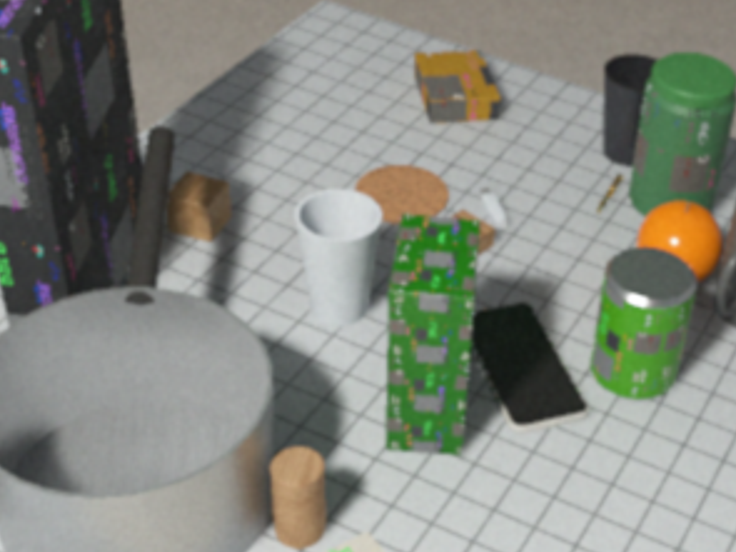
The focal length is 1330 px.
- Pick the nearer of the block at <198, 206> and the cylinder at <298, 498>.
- The cylinder
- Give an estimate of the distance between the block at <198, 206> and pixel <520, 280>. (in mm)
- 290 mm
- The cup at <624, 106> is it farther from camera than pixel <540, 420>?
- Yes
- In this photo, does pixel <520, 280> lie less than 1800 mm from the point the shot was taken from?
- Yes
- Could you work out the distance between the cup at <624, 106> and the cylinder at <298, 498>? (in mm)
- 559 mm
